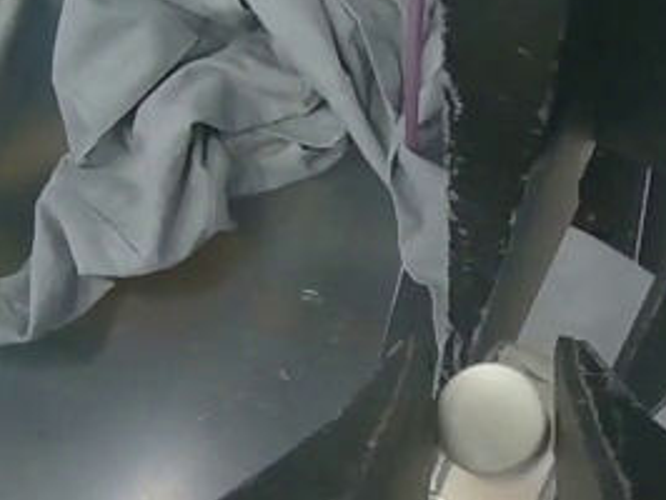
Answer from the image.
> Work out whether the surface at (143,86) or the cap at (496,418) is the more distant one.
the surface at (143,86)
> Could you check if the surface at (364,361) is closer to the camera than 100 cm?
yep
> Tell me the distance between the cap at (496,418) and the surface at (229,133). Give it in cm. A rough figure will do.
45 cm
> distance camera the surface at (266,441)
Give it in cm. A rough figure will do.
54 cm
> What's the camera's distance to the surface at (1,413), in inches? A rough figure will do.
24 in
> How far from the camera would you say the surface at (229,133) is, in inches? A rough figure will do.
23 in
